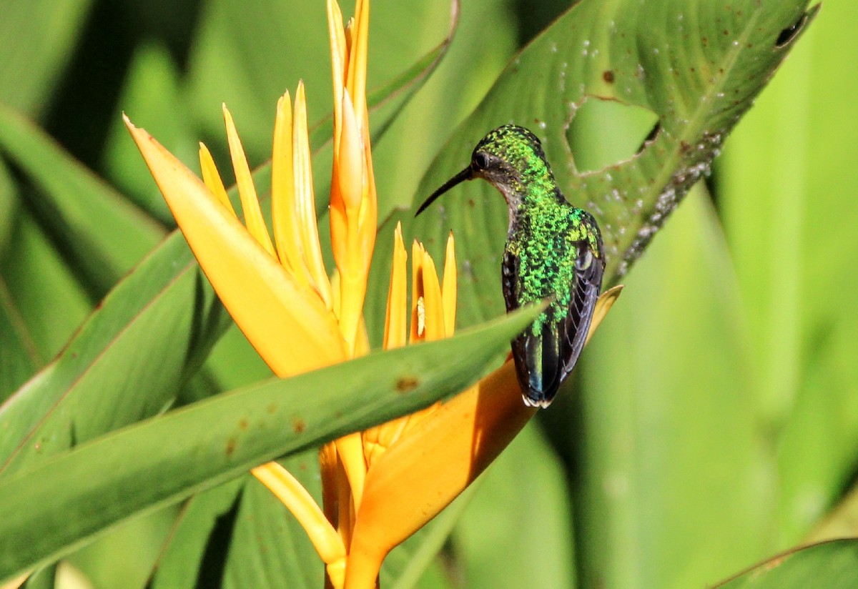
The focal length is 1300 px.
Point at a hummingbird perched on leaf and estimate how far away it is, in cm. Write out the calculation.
Location: (540, 256)
Edges: (510, 125), (556, 392)
Size in pixels = sqrt((556 - 510)^2 + (392 - 125)^2) = 271 px
True size: about 8.2 cm
Depth = focal length * true size / size in pixels = 1300 * 8.2 / 271 = 39.3 cm
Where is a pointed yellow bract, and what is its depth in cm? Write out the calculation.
Location: (246, 271)
Edges: (125, 120), (321, 367)
Size in pixels = sqrt((321 - 125)^2 + (367 - 120)^2) = 315 px
True size: about 7.5 cm
Depth = focal length * true size / size in pixels = 1300 * 7.5 / 315 = 31.0 cm
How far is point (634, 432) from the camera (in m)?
0.51
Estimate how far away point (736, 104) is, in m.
0.39
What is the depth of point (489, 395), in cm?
31.3
